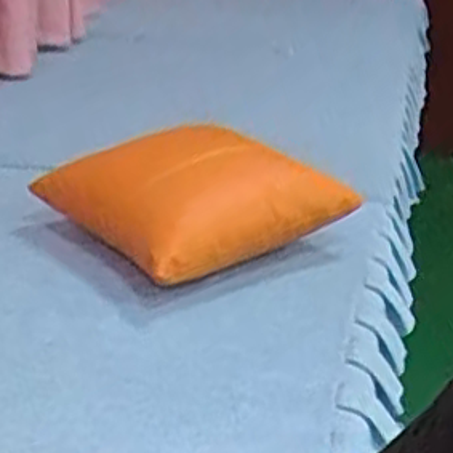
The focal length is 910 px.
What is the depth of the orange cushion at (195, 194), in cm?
136.6
